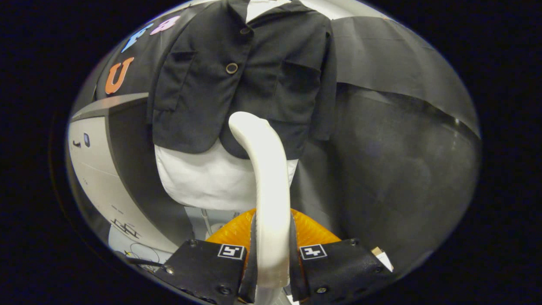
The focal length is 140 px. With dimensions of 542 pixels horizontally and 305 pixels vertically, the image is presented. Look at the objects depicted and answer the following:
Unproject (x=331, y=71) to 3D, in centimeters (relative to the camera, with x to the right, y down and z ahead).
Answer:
(10.1, -15.9, 18.1)

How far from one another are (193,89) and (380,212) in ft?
1.941

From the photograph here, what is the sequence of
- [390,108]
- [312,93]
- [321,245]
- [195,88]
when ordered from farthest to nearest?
[390,108] → [312,93] → [195,88] → [321,245]

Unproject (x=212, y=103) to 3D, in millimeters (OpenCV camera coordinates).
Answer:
(-79, -76, 165)

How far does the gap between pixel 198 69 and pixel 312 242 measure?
248 millimetres

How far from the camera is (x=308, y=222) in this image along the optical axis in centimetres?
10.3

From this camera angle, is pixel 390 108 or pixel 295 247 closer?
pixel 295 247

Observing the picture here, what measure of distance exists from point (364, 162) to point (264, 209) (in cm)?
39.8

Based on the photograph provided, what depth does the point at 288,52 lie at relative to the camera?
5.86 inches

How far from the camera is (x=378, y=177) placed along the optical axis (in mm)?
333

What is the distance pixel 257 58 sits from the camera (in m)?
0.147

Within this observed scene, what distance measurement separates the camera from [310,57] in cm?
15.8

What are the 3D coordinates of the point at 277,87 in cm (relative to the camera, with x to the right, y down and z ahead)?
(0.8, -10.3, 17.5)

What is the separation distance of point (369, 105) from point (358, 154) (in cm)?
19.1

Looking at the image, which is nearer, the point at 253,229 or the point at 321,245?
the point at 321,245

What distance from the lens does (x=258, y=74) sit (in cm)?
16.0

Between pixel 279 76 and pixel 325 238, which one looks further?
pixel 279 76

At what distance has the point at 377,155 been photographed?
0.336 m

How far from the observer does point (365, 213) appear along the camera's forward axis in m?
0.349

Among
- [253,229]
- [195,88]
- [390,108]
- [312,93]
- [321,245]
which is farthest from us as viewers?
[390,108]

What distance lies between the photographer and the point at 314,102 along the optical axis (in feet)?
0.662

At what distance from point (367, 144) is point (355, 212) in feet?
0.906

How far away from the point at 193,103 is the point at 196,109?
1.2 cm
